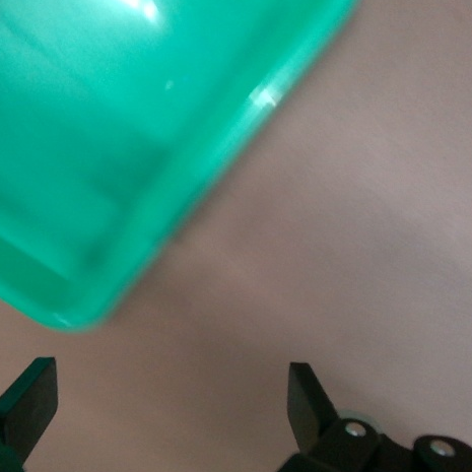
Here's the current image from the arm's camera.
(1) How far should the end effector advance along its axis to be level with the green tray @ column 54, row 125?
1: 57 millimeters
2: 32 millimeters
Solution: 1
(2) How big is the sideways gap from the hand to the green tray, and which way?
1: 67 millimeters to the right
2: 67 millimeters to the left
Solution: 2
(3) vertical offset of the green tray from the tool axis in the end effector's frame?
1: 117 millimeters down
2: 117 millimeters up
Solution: 2
